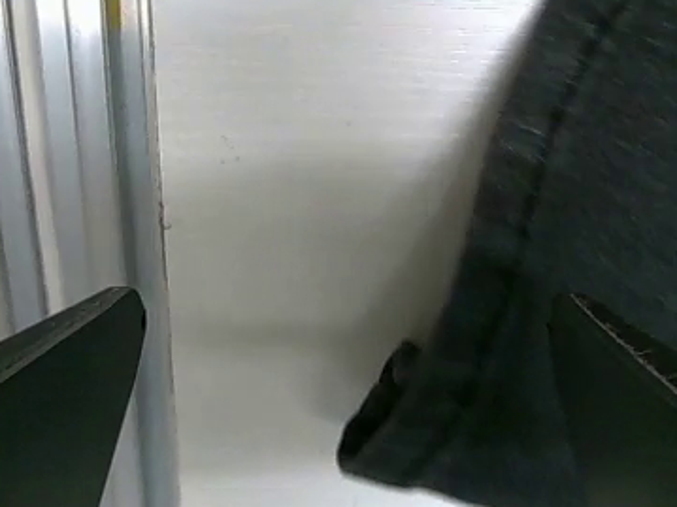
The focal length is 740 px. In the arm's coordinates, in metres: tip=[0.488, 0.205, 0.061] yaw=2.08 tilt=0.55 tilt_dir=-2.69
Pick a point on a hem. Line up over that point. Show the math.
Hem: at (402, 415)
Spot straight below the gripper: (351, 221)
Gap right in the picture ≈ 0.013 m
Gap up in the picture ≈ -0.052 m
Picture right, in the arm's axes = (cos(yaw), sin(yaw)) = (cos(2.08), sin(2.08)) = (-0.487, 0.873)
Picture up, in the arm's axes = (-sin(yaw), cos(yaw)) = (-0.873, -0.487)
Move = gap right * picture right + gap up * picture up = 0.013 * (-0.487, 0.873) + (-0.052) * (-0.873, -0.487) = (0.039, 0.037) m
New position = tip + move = (0.488, 0.205) + (0.039, 0.037) = (0.527, 0.242) m
Length of the move = sqrt(0.039^2 + 0.037^2) = 0.054 m
Lined up before moving (within 0.02 m)? 0.054 >= 0.02, so no
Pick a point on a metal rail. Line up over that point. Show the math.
Metal rail: at (65, 48)
Spot straight below the gripper: (351, 221)
Gap right in the picture ≈ -0.073 m
Gap up in the picture ≈ 0.045 m
Picture right, in the arm's axes = (cos(yaw), sin(yaw)) = (cos(2.08), sin(2.08)) = (-0.487, 0.873)
Picture up, in the arm's axes = (-sin(yaw), cos(yaw)) = (-0.873, -0.487)
Move = gap right * picture right + gap up * picture up = -0.073 * (-0.487, 0.873) + 0.045 * (-0.873, -0.487) = (-0.004, -0.086) m
New position = tip + move = (0.488, 0.205) + (-0.004, -0.086) = (0.484, 0.119) m
Length of the move = sqrt((-0.004)^2 + (-0.086)^2) = 0.086 m
Lined up before moving (within 0.02 m)? 0.086 >= 0.02, so no
